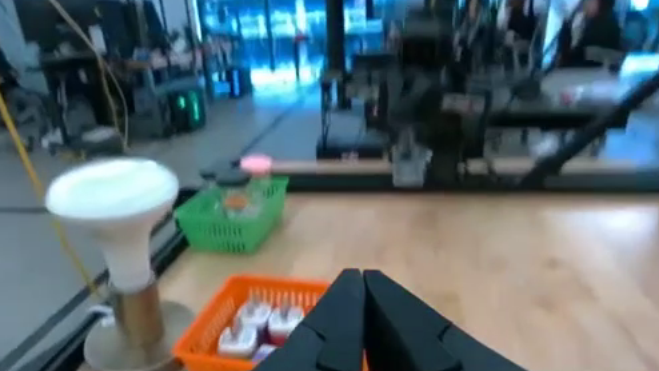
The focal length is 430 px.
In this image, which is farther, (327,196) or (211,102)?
(211,102)

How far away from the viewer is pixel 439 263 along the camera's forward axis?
509 millimetres

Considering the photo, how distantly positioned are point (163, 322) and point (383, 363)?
0.345 metres

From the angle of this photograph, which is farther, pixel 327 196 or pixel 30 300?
pixel 30 300

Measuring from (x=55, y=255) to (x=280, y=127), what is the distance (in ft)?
7.243

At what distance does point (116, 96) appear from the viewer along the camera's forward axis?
13.166ft

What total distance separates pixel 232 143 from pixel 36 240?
1.583 metres

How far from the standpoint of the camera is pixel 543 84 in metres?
1.117

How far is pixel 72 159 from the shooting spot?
377.2cm

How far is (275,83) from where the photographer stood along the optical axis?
14.681 feet

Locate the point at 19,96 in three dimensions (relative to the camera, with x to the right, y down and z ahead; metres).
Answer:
(-2.720, -0.777, 3.735)

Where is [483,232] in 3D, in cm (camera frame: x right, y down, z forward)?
(20.3, 6.3, 57.3)

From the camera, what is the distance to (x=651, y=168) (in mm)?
705

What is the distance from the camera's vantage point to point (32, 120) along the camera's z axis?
156.20 inches

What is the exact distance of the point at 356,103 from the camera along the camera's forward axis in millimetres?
566

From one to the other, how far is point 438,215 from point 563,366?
0.305 meters

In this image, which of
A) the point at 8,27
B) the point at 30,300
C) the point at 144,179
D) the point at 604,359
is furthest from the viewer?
the point at 8,27

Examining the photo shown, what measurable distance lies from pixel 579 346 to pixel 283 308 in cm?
25.9

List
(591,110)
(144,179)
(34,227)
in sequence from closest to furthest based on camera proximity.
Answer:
(144,179), (591,110), (34,227)

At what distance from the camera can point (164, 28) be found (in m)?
4.193

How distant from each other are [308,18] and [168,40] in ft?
4.532

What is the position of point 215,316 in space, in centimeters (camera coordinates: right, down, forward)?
(-9.7, 11.2, 36.0)

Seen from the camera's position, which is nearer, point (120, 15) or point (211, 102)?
point (120, 15)
